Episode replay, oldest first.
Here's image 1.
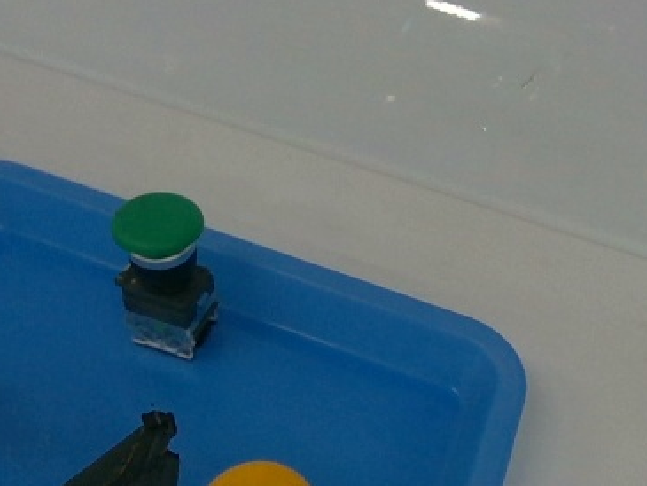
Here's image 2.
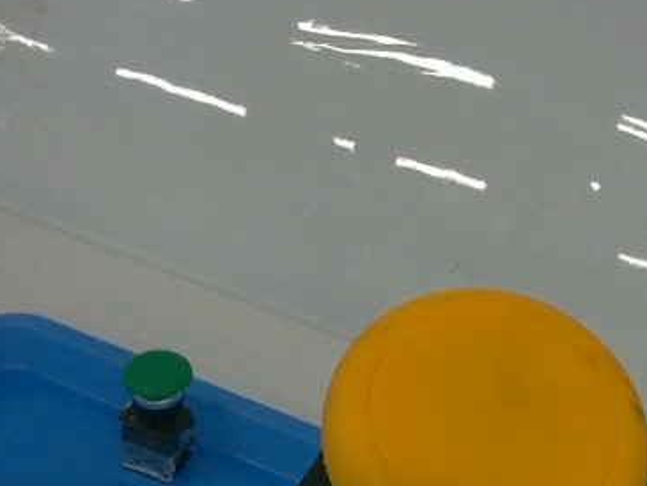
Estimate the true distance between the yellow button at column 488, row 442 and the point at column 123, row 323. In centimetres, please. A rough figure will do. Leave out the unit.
52
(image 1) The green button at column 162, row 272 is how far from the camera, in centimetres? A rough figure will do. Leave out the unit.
31
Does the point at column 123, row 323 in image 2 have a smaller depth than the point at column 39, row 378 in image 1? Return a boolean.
False
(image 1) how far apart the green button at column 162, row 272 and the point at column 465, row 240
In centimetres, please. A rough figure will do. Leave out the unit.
20
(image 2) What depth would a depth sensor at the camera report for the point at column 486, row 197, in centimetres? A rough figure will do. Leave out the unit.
55
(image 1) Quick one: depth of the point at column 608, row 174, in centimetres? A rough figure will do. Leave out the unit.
44
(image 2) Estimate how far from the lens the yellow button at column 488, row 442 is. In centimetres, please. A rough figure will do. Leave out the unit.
7
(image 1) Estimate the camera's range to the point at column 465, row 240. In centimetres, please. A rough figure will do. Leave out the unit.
43
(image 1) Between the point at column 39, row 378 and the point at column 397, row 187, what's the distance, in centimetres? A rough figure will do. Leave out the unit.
24
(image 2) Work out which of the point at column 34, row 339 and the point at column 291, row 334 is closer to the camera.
point at column 34, row 339
